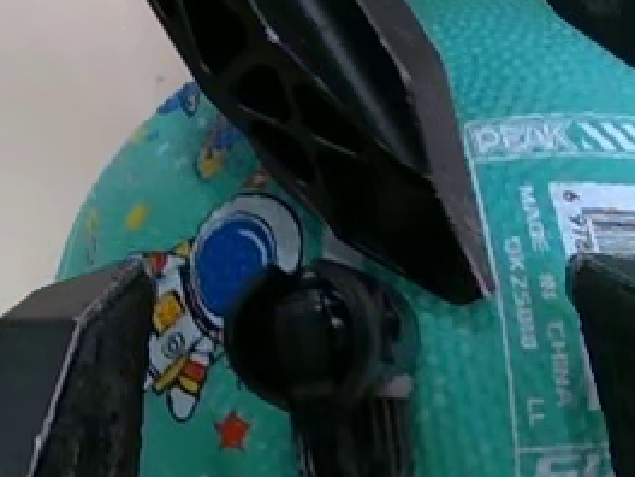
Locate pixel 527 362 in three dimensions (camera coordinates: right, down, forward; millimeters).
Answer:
(25, 15, 114)

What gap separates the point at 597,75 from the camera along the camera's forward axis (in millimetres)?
149

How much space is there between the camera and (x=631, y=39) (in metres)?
0.171

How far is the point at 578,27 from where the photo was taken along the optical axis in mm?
177

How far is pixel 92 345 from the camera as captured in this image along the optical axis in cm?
8.4

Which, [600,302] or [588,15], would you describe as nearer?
[600,302]

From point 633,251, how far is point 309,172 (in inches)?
1.69

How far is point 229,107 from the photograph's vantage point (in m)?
0.125

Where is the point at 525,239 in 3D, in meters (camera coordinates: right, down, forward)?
(0.026, 0.000, 0.122)

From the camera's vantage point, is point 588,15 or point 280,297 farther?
point 588,15

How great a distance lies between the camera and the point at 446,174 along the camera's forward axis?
114mm

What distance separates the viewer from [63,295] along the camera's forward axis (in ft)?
0.322

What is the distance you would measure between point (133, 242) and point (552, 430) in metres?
0.068

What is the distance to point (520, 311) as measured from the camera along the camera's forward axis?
11.6cm

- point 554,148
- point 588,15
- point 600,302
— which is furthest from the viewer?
point 588,15

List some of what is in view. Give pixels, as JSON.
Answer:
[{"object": "needle", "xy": [330, 343]}]
